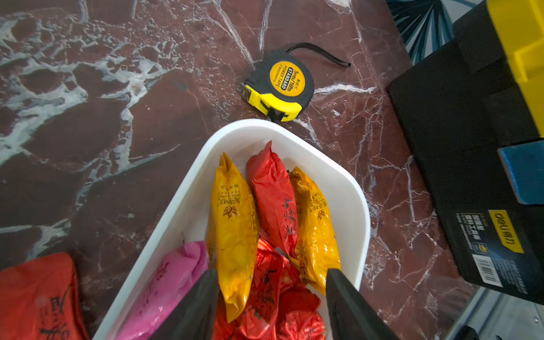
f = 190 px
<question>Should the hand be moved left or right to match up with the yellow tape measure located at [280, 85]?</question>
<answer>right</answer>
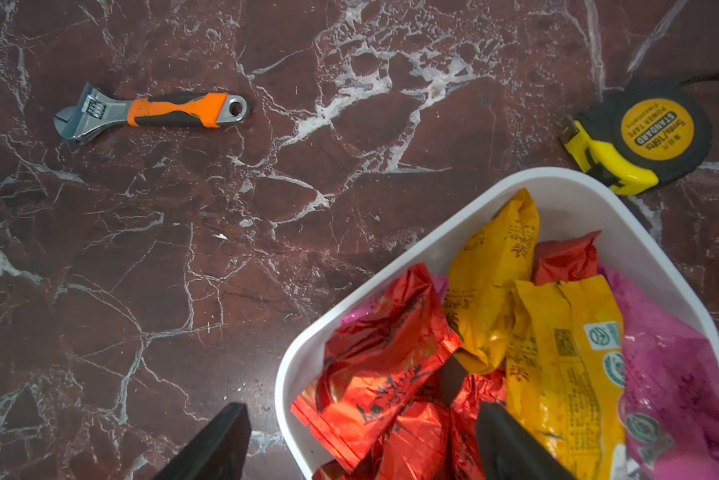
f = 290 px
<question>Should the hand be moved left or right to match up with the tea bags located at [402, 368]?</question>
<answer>right</answer>
